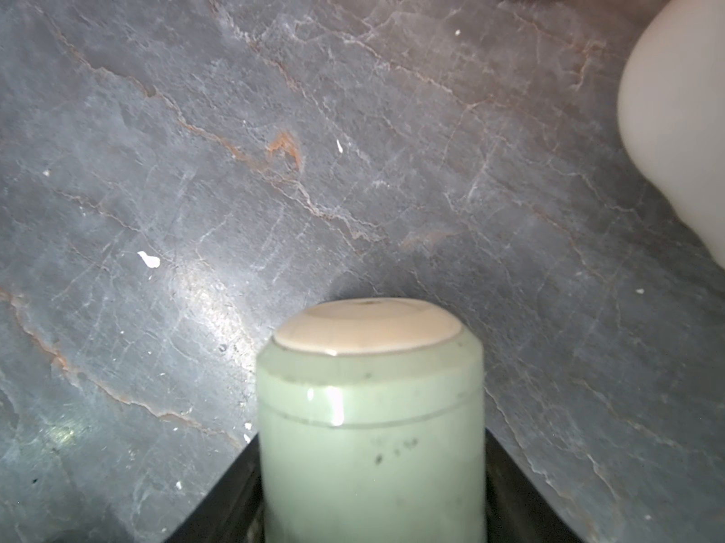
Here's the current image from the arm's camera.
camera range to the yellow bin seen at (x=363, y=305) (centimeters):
Yellow bin not visible
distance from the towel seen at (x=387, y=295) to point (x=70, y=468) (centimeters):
No towel in view
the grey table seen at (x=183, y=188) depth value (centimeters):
14.9
